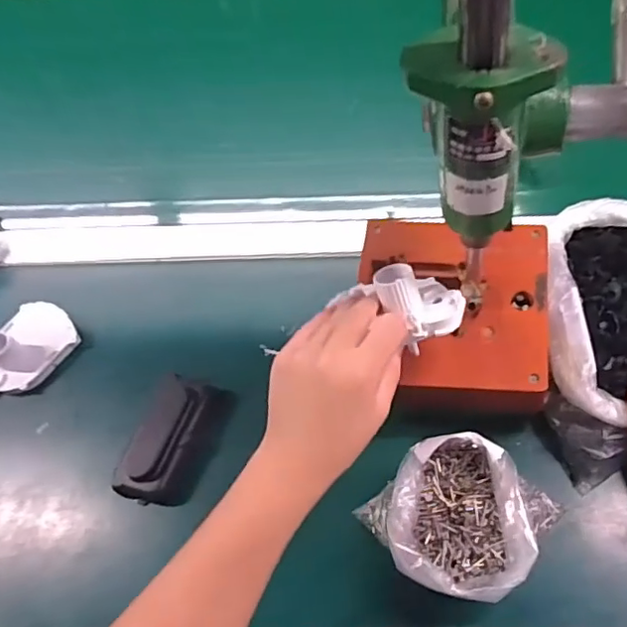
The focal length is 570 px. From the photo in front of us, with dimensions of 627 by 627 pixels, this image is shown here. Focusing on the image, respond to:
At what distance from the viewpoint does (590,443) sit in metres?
0.390

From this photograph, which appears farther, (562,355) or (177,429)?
(177,429)

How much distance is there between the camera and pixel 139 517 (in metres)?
0.473

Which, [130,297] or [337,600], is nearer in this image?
[337,600]

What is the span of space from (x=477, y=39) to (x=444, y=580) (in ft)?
0.984

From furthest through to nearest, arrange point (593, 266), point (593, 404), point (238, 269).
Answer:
1. point (238, 269)
2. point (593, 266)
3. point (593, 404)

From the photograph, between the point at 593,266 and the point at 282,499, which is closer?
the point at 282,499

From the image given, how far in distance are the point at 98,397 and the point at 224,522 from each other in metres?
0.244

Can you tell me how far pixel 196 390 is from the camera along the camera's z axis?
512 mm

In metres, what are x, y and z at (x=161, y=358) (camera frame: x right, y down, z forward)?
(-0.126, 0.046, 0.539)

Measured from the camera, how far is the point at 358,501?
16.81 inches

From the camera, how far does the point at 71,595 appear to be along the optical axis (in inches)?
17.70

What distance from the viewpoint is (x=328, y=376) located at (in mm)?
325

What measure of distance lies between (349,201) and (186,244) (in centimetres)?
16.6

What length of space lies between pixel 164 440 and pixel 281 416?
172 millimetres

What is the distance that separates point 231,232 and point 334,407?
32.6cm

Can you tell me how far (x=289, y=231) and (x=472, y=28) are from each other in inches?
13.99

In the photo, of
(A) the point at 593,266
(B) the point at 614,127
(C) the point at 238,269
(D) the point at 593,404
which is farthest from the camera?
(C) the point at 238,269

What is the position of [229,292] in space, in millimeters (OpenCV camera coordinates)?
(-70, -13, 564)

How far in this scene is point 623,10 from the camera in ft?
0.986

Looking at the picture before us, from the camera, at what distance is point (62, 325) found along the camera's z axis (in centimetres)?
57.6

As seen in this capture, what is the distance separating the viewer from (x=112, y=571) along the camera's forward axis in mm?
454

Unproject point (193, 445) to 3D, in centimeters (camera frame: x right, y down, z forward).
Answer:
(-9.3, 11.3, 48.7)
